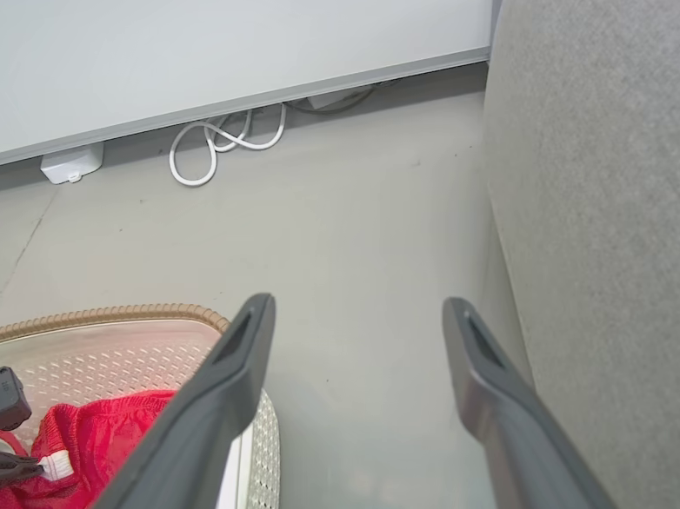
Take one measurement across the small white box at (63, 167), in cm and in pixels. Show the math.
Actual size ≈ 9.6 cm
Opposite edges: (42, 172), (102, 158)
Size in pixels = √((102 - 42)² + (172 - 158)²) = 62 px
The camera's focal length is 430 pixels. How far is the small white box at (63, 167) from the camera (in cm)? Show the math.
Distance from the camera = focal length · actual size / size in pixels = 430 · 9.6 / 62 = 66.6 cm
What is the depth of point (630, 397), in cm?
15.2
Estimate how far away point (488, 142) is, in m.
0.36
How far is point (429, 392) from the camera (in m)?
0.41
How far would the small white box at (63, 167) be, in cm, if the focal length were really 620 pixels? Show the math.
Distance from the camera = focal length · actual size / size in pixels = 620 · 9.6 / 62 = 96.0 cm
